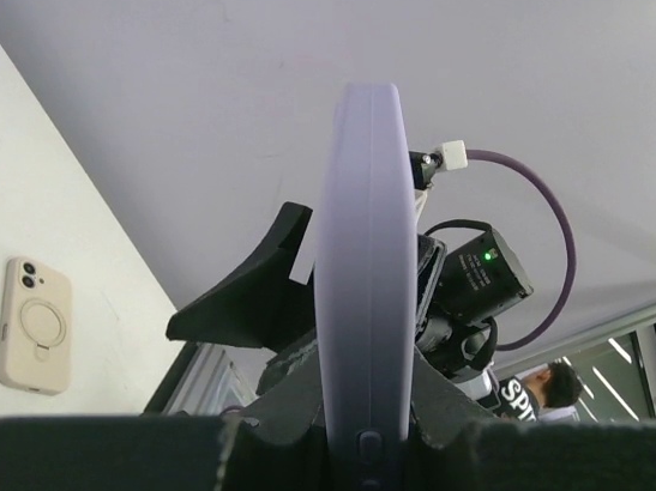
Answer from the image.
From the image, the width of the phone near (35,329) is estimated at 7.2 cm.
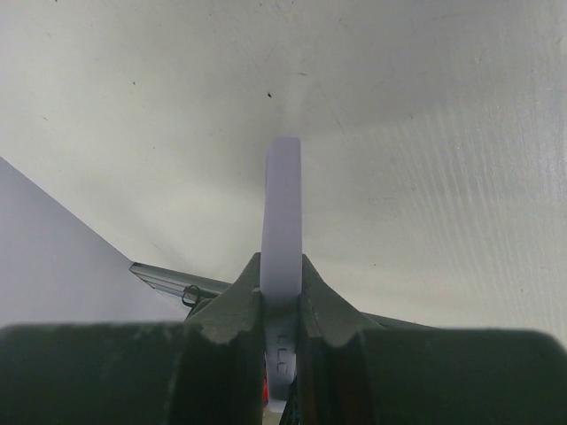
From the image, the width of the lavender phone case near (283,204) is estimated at 1.2 cm.
